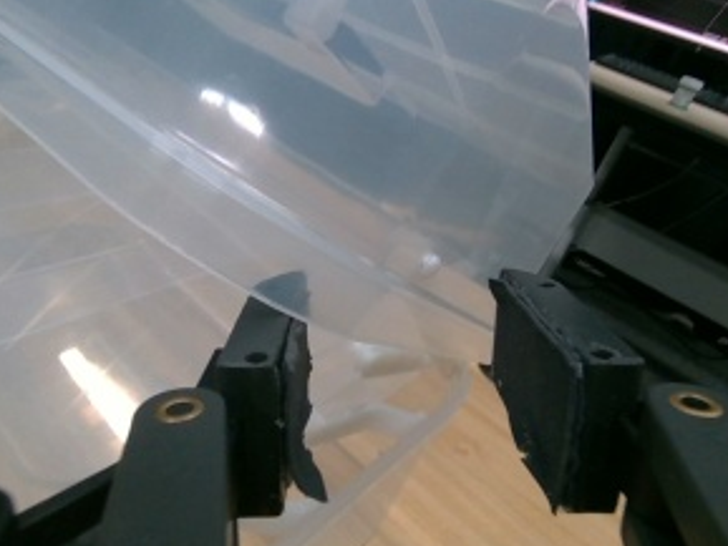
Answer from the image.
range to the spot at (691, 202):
166.2 cm
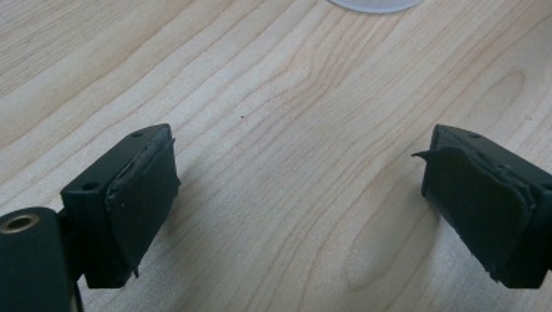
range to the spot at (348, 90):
11.7 cm
